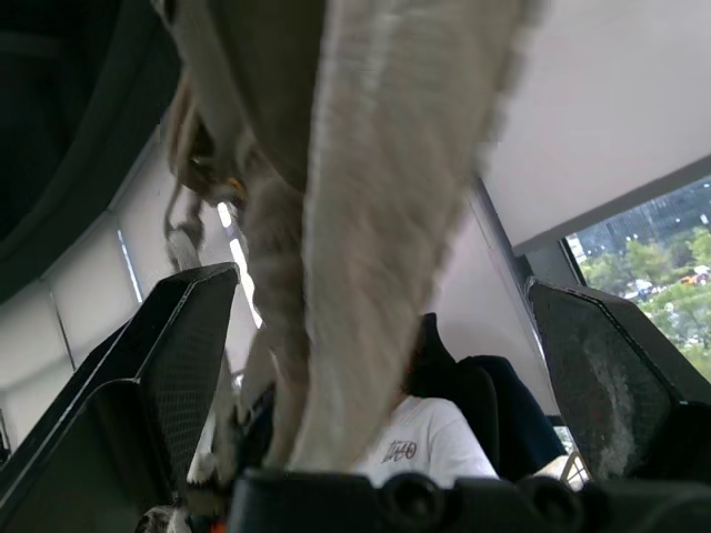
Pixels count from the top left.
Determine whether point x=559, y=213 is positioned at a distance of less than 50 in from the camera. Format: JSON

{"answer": true}

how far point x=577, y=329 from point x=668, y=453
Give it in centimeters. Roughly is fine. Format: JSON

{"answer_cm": 3}

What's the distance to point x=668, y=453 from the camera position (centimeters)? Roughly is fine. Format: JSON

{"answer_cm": 6}

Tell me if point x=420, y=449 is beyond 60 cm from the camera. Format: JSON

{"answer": true}

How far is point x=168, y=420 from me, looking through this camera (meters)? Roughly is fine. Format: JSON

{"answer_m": 0.07}

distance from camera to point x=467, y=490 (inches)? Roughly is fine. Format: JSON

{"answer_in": 2}

